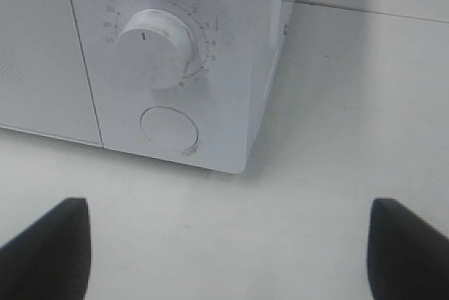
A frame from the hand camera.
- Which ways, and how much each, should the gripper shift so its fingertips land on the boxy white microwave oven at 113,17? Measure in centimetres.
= left: 5.6, then up: 2.4, then forward: 14.8
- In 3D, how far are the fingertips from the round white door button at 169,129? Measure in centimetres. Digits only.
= 17.7
